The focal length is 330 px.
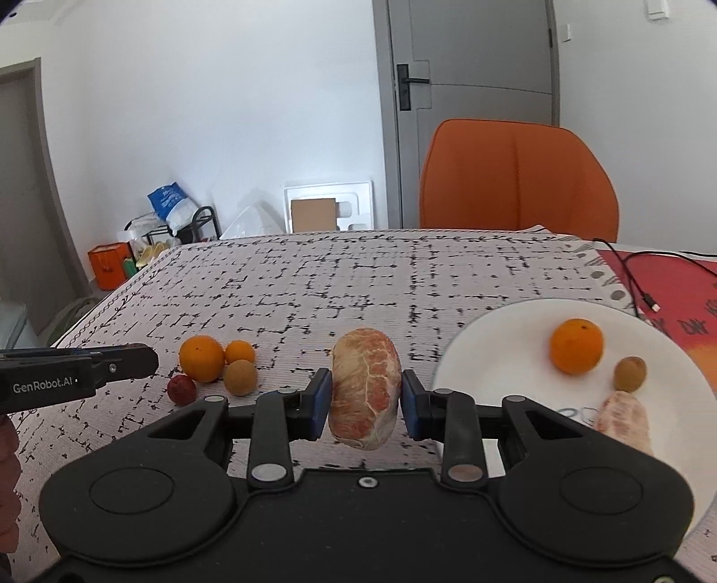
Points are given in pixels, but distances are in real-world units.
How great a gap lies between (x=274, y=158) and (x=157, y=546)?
180.1 cm

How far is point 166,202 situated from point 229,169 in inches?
16.16

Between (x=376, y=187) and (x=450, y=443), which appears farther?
(x=376, y=187)

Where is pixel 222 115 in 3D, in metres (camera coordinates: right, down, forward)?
(-0.790, -0.977, 1.489)

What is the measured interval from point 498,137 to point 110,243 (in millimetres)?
2610

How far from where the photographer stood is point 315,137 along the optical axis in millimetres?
1524

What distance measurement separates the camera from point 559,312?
0.749 ft

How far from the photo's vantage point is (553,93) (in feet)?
4.00

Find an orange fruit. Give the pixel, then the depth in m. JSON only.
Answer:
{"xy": [575, 345], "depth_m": 0.197}

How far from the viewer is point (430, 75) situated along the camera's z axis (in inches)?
50.76

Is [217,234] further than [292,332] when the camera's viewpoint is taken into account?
Yes

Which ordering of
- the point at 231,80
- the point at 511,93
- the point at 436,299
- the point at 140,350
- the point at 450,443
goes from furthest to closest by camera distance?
the point at 231,80 > the point at 511,93 > the point at 436,299 > the point at 140,350 > the point at 450,443

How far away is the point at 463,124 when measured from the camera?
0.63 m

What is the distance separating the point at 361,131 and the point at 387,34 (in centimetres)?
51.9

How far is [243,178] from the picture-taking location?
167.1 centimetres

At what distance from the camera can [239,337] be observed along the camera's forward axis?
28.2 centimetres

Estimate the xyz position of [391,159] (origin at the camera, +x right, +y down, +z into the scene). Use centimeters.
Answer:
(11.0, -66.5, 153.2)

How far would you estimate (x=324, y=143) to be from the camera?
1536 millimetres
